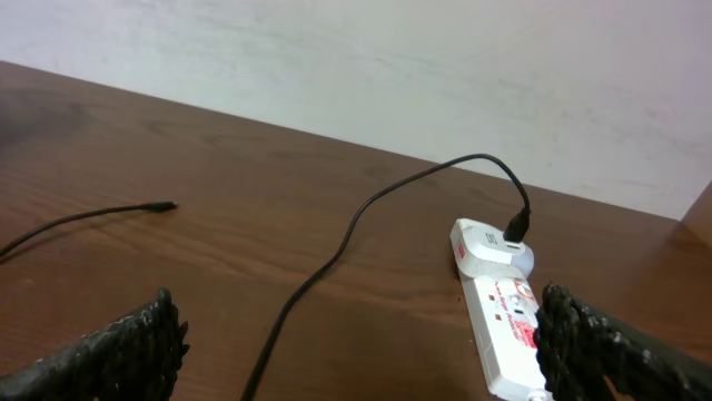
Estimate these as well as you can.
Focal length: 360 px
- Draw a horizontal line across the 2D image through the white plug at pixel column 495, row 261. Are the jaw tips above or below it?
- below
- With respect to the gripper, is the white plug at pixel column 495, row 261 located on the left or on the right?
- right
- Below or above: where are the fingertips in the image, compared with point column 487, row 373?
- above
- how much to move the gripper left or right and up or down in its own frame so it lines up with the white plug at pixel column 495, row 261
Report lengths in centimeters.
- right by 13.3 centimeters / down by 12.3 centimeters
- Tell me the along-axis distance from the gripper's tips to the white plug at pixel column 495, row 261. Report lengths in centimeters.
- 21.3 centimeters
